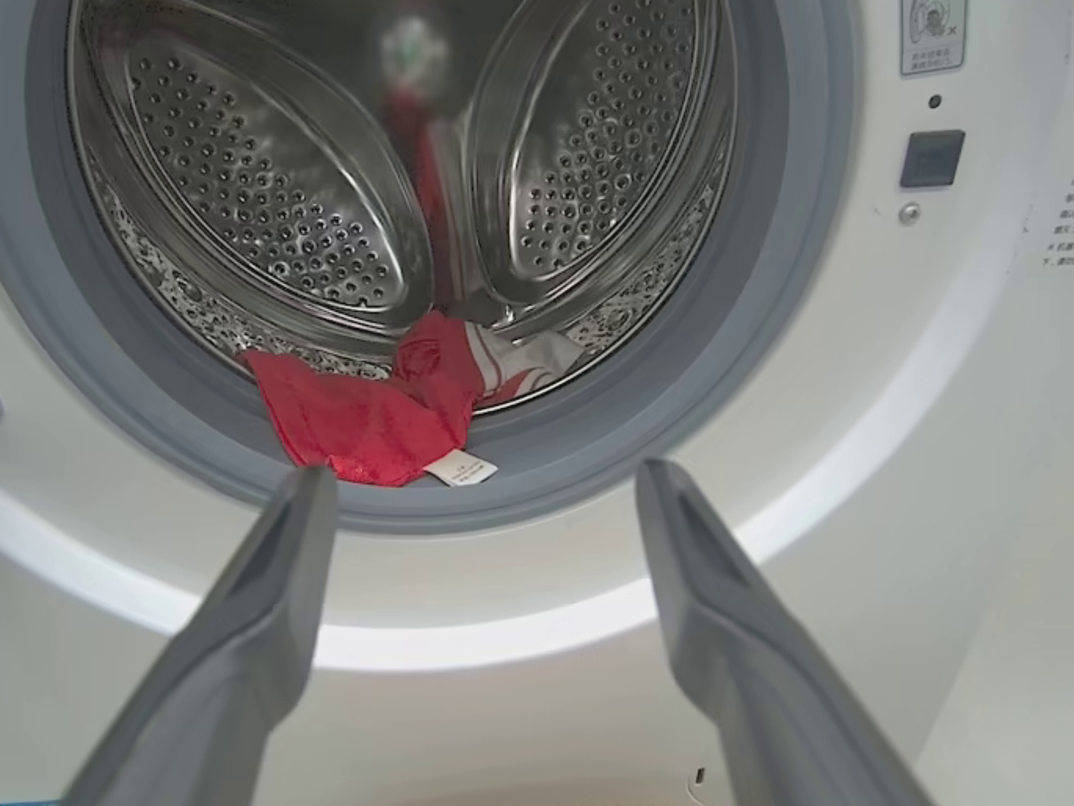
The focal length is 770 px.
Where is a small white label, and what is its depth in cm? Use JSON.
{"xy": [463, 469], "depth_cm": 36.3}
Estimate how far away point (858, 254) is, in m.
0.314
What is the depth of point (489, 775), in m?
0.463
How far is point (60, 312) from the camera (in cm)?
30.5
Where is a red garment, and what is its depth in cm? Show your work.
Position in the image: (366, 425)
Edge pixels: (276, 428), (483, 384)
Apparent span = √((483 - 276)² + (428 - 384)²) = 212 px
True span ≈ 9.6 cm
Depth = focal length × true span / apparent span = 770 × 9.6 / 212 = 34.9 cm
